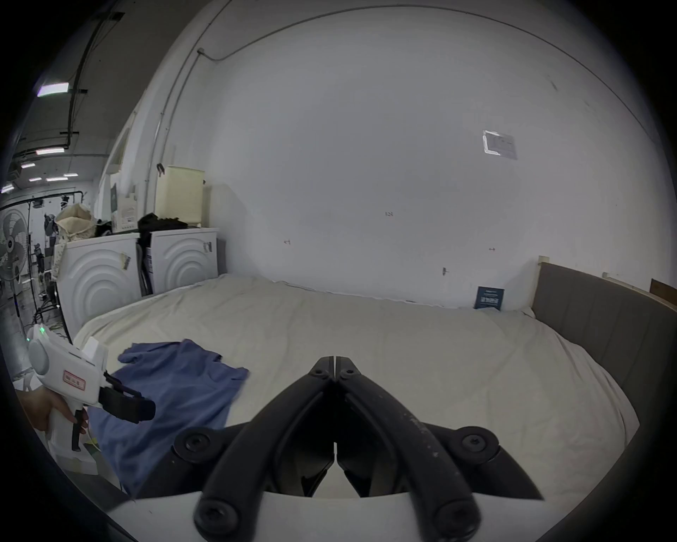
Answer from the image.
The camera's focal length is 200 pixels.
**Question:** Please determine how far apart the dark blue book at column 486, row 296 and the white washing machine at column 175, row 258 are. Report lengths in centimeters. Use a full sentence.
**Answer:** The direct distance between the dark blue book at column 486, row 296 and the white washing machine at column 175, row 258 works out to 192.2 cm.

